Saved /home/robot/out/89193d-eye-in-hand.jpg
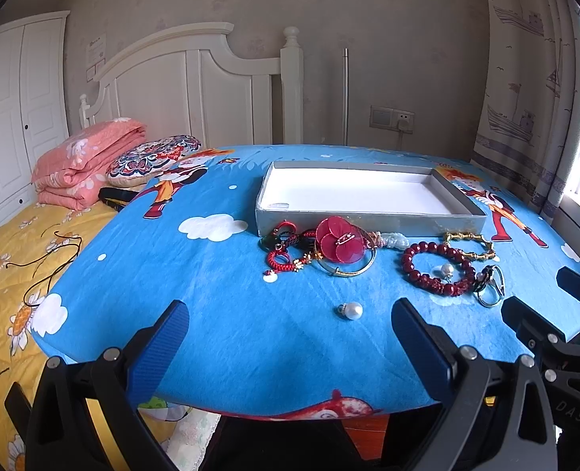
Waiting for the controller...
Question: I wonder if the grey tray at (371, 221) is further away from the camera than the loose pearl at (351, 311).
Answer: Yes

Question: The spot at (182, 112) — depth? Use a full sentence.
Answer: Relative to the camera, the spot at (182, 112) sits at a depth of 95.9 cm.

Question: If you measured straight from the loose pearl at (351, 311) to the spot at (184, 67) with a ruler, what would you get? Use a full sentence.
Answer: From the loose pearl at (351, 311) to the spot at (184, 67) it is 116.8 cm.

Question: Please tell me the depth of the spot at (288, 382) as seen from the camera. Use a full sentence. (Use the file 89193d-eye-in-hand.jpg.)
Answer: The spot at (288, 382) is at a depth of 13.7 cm.

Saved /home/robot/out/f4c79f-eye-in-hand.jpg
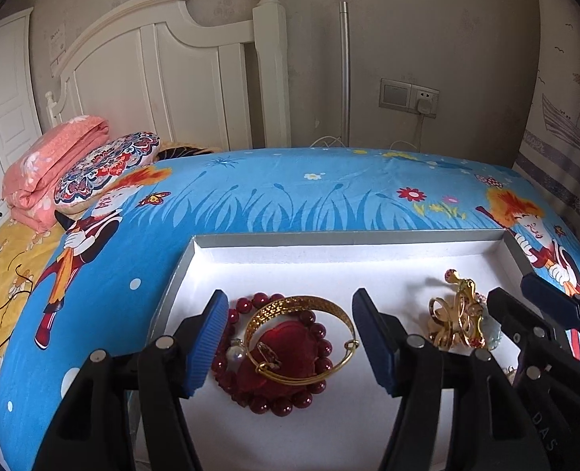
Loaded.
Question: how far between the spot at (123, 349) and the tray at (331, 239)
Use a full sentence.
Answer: A string stretched from the spot at (123, 349) to the tray at (331, 239) would measure 18.3 cm.

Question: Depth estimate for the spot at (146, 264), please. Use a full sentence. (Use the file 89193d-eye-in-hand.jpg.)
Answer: Measured from the camera, the spot at (146, 264) is 23.1 cm away.

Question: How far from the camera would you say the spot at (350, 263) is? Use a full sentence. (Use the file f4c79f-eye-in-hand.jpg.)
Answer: Seen from the camera, the spot at (350, 263) lies at a depth of 18.7 cm.

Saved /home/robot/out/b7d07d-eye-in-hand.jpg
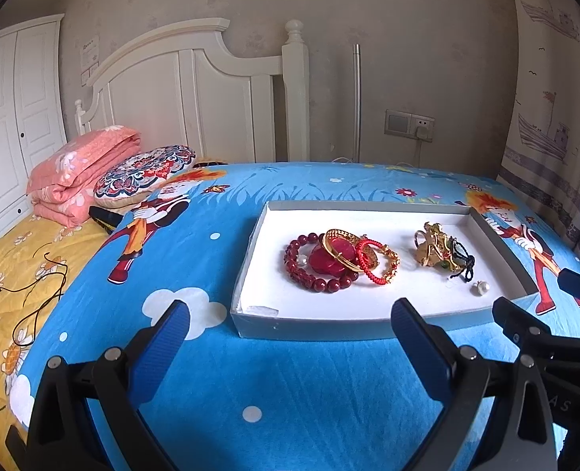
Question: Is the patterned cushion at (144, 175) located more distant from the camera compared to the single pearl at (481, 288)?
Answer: Yes

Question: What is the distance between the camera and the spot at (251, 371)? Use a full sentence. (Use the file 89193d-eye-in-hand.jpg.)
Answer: The depth of the spot at (251, 371) is 14.3 cm.

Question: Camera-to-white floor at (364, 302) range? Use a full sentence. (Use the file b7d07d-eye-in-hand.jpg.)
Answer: The distance from the camera to the white floor at (364, 302) is 20.4 cm.

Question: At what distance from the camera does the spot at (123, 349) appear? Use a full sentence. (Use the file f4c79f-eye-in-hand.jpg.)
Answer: The distance between the lens and the spot at (123, 349) is 14.0 cm.

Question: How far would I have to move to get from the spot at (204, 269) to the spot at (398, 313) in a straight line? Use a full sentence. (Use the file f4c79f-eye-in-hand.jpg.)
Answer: The distance of the spot at (204, 269) from the spot at (398, 313) is about 14.9 cm.

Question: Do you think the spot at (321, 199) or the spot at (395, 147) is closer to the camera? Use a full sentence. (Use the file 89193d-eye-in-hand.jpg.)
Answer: Looking at the spot at (321, 199) and the spot at (395, 147), what sits nearer the lens is the spot at (321, 199).

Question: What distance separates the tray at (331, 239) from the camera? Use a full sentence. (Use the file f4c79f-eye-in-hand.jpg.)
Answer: The depth of the tray at (331, 239) is 18.2 cm.

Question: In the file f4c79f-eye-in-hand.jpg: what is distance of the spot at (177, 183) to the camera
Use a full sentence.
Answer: Looking through the camera, the spot at (177, 183) is about 30.7 cm away.

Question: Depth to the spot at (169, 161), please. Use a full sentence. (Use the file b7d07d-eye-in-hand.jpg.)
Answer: Relative to the camera, the spot at (169, 161) sits at a depth of 64.1 cm.

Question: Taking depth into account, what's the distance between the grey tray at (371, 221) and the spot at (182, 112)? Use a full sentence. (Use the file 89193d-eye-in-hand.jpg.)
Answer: The spot at (182, 112) lies at a distance from the grey tray at (371, 221) of about 107.7 cm.

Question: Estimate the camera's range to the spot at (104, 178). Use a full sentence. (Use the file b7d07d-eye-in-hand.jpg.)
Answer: Seen from the camera, the spot at (104, 178) lies at a depth of 59.5 cm.

